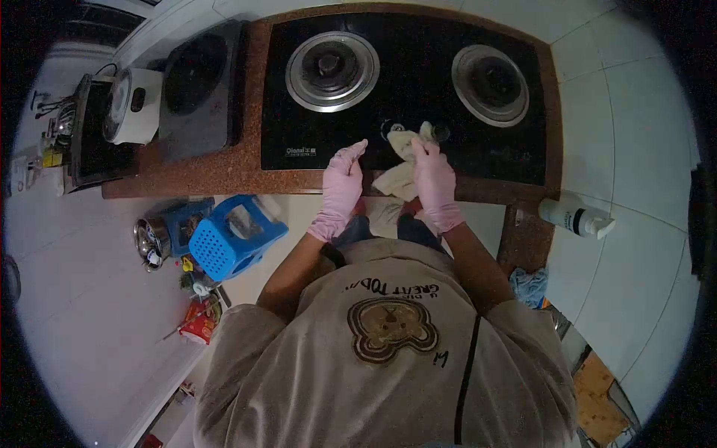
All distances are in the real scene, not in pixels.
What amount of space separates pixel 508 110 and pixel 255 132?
25.16 inches

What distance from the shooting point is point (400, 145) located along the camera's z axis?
1.559 ft

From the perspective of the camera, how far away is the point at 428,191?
0.45 m

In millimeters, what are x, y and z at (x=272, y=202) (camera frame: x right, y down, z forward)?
(-541, -127, 1420)

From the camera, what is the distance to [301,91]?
47.0 centimetres

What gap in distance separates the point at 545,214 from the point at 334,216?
60.3cm

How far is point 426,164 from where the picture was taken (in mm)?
448

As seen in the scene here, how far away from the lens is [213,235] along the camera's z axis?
38.26 inches

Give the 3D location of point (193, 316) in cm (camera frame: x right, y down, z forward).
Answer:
(-129.0, 74.3, 137.1)

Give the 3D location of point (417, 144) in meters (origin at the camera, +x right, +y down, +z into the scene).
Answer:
(0.130, -0.166, 0.457)

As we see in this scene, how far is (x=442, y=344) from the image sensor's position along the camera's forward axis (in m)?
0.19

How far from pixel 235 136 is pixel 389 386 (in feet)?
2.09

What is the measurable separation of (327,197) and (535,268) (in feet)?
2.06

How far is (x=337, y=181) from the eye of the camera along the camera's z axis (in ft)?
1.40

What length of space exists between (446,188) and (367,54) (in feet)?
1.15

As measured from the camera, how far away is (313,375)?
0.574 feet

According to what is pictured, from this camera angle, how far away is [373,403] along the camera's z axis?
146 millimetres
